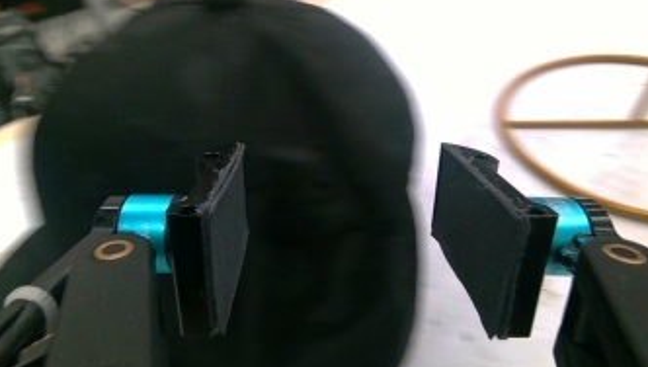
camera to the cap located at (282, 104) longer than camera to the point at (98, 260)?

Yep

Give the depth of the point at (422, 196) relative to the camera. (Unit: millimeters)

About 248 millimeters

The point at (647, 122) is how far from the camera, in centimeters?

About 26.8 centimeters

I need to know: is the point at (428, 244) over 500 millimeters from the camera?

Nope

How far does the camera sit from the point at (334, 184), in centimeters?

About 13.9 centimeters

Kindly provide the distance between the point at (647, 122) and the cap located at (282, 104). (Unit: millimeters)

About 251 millimeters

